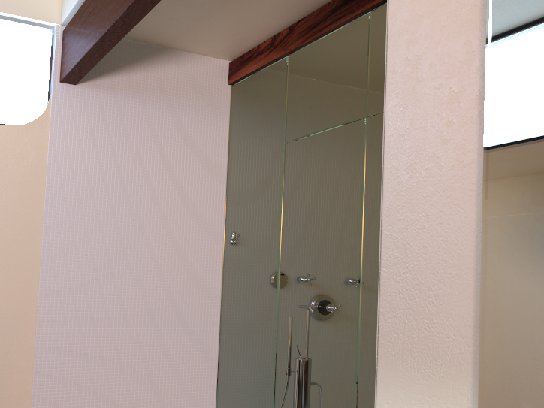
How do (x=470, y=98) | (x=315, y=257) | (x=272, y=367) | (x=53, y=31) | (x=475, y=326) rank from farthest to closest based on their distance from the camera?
(x=53, y=31)
(x=272, y=367)
(x=315, y=257)
(x=470, y=98)
(x=475, y=326)

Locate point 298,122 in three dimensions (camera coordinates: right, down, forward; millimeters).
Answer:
(135, -411, 3428)

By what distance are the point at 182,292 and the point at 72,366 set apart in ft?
2.43

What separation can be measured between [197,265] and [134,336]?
56 centimetres

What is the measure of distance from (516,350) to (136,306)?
3100 mm

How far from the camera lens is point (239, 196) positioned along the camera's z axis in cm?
391

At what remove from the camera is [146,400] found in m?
3.71

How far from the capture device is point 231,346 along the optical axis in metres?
3.82

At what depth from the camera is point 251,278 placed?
3682mm

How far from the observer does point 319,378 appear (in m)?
3.03

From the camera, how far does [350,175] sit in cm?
299

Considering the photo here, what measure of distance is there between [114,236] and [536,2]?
3.09m

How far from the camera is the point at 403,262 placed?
3.50ft

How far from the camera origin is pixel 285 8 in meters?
3.42

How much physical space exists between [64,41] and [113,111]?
0.44m

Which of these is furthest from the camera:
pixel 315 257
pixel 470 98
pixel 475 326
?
pixel 315 257

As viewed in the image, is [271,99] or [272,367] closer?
[272,367]

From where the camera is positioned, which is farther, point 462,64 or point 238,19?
point 238,19

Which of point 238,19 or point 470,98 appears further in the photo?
point 238,19

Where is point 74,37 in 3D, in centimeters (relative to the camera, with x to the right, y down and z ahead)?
(-100, -84, 342)

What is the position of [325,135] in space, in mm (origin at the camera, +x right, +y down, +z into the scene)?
(254, -323, 3199)

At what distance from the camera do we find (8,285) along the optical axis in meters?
3.40

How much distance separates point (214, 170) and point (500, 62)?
319 cm
